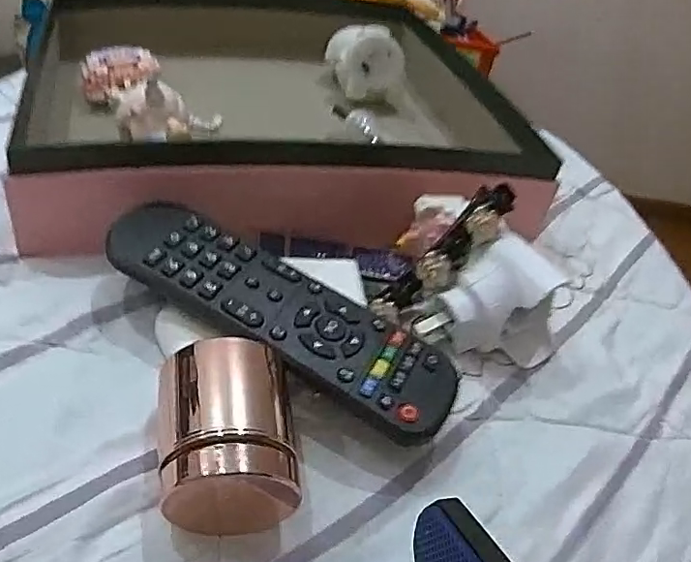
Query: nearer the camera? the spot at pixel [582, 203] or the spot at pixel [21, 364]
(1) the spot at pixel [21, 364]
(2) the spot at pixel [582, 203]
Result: (1) the spot at pixel [21, 364]
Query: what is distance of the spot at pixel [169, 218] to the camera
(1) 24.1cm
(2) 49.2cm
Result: (1) 24.1cm
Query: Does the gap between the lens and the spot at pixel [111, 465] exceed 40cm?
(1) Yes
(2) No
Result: (2) No
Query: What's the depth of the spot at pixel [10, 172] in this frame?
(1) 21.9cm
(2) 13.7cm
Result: (1) 21.9cm
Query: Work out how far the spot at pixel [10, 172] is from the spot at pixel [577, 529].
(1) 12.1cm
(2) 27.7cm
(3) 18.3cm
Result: (2) 27.7cm
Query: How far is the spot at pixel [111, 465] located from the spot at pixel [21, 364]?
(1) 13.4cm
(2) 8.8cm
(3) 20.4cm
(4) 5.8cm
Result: (4) 5.8cm
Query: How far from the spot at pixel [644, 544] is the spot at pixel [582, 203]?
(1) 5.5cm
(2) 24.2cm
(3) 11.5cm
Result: (2) 24.2cm
